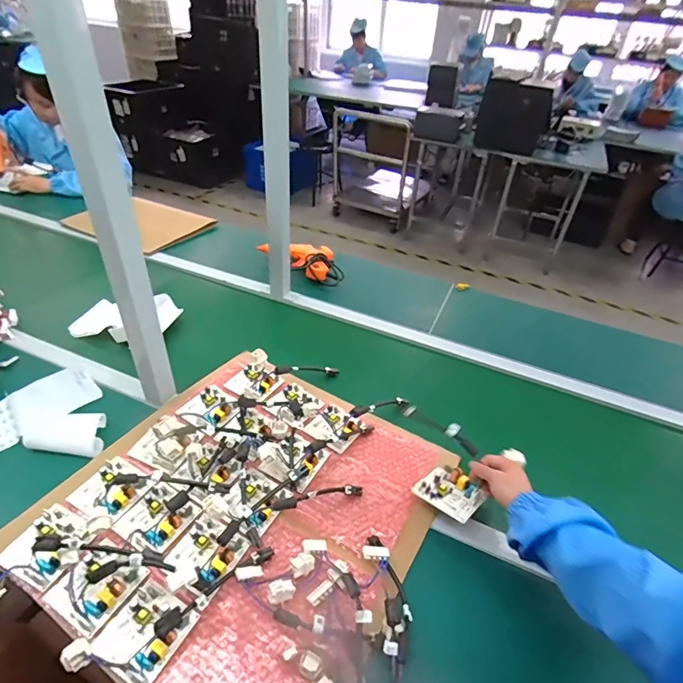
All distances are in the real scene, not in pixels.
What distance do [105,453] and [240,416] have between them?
21.5cm

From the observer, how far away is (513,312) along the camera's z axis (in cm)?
122.1

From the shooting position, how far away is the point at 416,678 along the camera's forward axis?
0.505 metres

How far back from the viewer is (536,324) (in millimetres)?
1207

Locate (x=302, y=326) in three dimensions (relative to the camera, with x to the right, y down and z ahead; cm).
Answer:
(-10.7, -4.2, 118.3)

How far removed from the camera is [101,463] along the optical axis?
670 mm

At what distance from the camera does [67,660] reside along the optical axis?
1.491ft

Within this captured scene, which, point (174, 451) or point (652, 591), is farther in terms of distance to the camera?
point (174, 451)

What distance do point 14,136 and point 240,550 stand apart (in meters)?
1.961

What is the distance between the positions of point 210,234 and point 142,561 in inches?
44.20

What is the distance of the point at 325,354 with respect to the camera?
120.5cm

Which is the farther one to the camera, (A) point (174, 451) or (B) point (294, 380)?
(B) point (294, 380)

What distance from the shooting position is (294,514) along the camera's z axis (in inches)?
24.79

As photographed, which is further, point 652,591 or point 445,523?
point 445,523

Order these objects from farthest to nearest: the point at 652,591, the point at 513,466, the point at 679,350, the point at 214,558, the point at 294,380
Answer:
1. the point at 679,350
2. the point at 294,380
3. the point at 513,466
4. the point at 214,558
5. the point at 652,591

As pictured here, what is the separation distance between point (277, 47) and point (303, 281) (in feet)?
1.701

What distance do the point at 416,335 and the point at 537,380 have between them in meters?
0.285

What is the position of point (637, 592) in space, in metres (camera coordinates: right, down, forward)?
(0.280, 0.237, 0.403)

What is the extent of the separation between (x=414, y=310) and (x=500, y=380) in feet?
1.213

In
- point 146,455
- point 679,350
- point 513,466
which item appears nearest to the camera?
point 513,466

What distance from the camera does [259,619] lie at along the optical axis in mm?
525

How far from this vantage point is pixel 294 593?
54.7 cm

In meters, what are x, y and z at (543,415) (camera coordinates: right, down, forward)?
(0.472, 0.173, 0.996)
